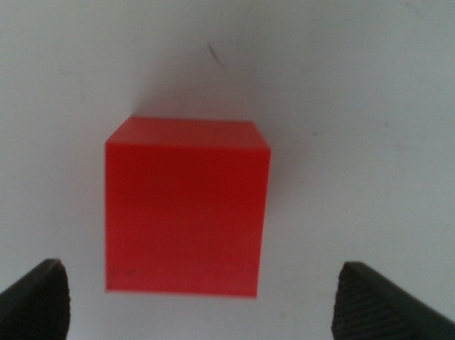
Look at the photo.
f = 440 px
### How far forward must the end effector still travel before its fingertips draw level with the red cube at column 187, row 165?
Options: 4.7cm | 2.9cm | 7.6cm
2.9cm

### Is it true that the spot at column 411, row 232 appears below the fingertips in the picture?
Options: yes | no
no

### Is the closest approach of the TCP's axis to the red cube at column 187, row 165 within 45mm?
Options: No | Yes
Yes

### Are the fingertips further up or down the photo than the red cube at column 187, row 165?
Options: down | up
down

